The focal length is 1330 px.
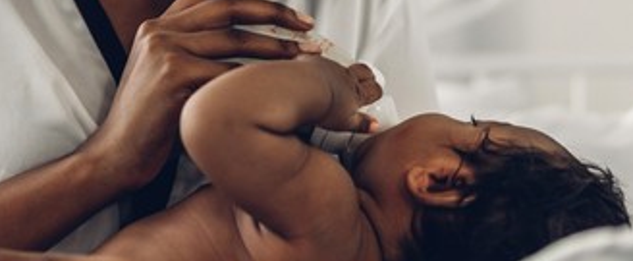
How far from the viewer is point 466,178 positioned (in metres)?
0.91

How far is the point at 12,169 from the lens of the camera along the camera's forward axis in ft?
3.37

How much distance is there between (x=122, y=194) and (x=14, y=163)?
4.4 inches

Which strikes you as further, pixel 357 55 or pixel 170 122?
pixel 357 55

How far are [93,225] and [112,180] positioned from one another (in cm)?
7

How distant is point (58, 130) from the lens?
1021 mm

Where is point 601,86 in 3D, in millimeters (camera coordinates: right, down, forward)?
(363, -56, 1743)

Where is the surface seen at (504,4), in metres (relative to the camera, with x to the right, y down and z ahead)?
(0.24, -0.16, 1.72)

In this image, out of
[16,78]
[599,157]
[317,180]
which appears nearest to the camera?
[317,180]

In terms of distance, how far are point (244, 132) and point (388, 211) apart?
0.15 m

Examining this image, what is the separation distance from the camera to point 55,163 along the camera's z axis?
0.98m

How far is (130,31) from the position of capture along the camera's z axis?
42.0 inches

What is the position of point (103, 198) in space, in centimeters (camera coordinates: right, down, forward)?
(-16, 5, 97)

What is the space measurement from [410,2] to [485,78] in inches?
18.7

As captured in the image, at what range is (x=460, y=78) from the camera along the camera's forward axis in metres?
1.68

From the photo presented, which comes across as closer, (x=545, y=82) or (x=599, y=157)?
(x=599, y=157)

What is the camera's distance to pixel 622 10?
1717 millimetres

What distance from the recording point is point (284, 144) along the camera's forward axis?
33.3 inches

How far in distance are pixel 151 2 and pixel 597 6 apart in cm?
81

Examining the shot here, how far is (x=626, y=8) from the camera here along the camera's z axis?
1.72 meters

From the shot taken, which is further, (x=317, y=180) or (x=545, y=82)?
(x=545, y=82)

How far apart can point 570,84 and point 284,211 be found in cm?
96

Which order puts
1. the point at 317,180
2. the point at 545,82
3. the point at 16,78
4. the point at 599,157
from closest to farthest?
1. the point at 317,180
2. the point at 16,78
3. the point at 599,157
4. the point at 545,82
